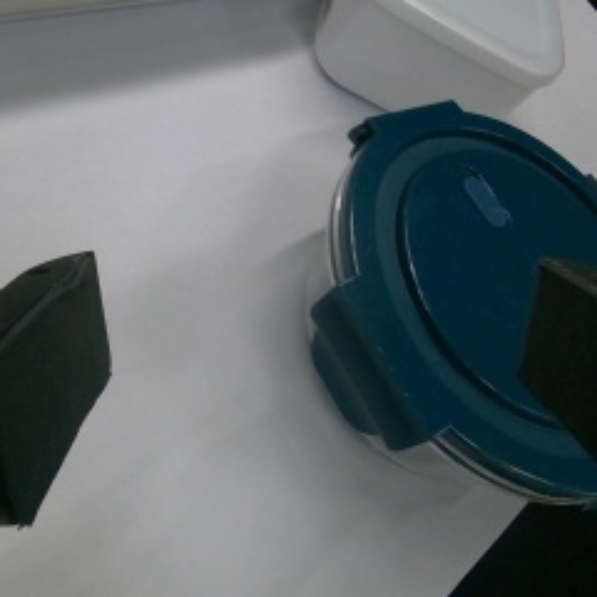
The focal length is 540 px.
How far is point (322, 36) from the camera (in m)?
0.29
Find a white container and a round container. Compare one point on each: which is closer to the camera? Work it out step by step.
White container: pixel (416, 53), depth ≈ 26.7 cm
Round container: pixel (463, 202), depth ≈ 18.9 cm
Depths: 18.9 < 26.7
Answer: round container
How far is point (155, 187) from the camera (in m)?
0.23
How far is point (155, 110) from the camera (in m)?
0.25
